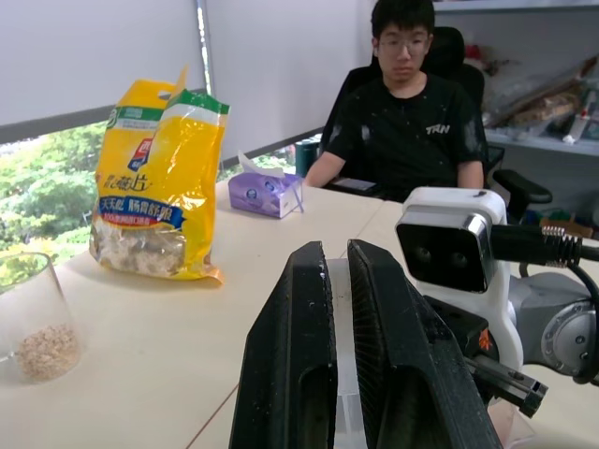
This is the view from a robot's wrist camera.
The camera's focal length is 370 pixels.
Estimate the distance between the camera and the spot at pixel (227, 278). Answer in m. 0.503 m.
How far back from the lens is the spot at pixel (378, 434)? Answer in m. 0.065 m.
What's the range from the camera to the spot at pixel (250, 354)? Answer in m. 0.064 m.
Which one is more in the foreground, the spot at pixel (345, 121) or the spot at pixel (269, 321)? The spot at pixel (269, 321).
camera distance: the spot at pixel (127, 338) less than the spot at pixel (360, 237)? Yes.
